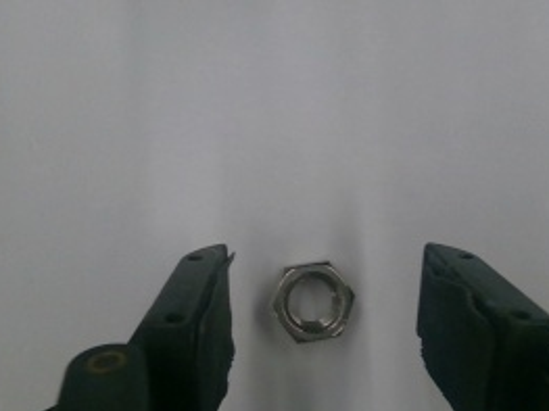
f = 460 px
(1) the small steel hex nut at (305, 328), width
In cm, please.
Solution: Approximately 2.2 cm.
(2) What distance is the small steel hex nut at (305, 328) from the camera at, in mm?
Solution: Somewhere near 122 mm.
